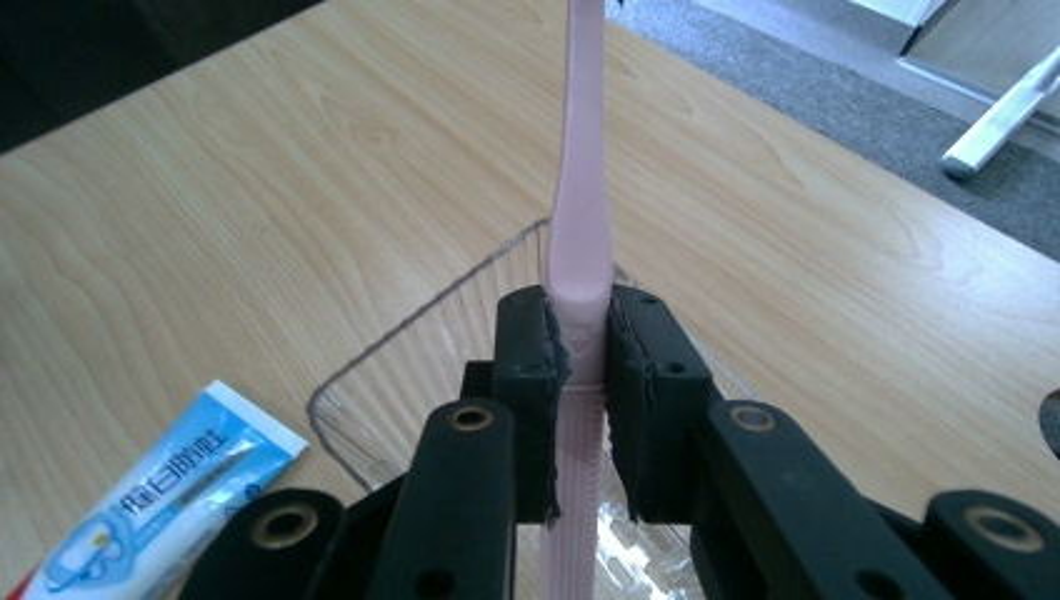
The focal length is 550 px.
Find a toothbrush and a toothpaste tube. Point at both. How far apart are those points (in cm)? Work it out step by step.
Toothbrush: pixel (578, 263), depth ≈ 9.3 cm
Toothpaste tube: pixel (223, 453), depth ≈ 23.2 cm
Gap across the image ≈ 15.7 cm
Depth gap = 23.2 - 9.3 = 13.9 cm
Straight-line distance = √(gap across the image² + depth gap²) = √(15.7² + 13.9²) = 21.0 cm
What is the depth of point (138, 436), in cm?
25.2
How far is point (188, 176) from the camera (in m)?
0.338
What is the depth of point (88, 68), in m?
0.954
